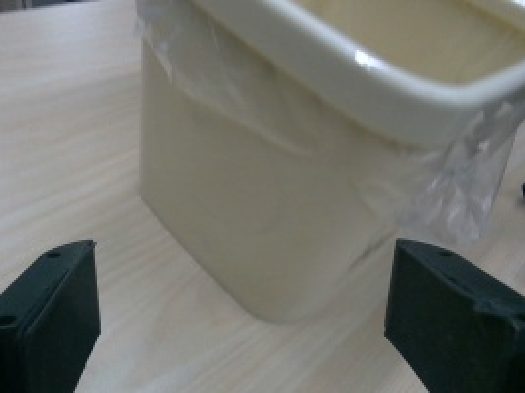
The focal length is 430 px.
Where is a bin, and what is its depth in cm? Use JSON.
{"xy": [335, 110], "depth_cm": 13.6}
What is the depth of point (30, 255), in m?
0.234
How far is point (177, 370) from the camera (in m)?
0.209
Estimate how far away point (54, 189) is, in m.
0.268
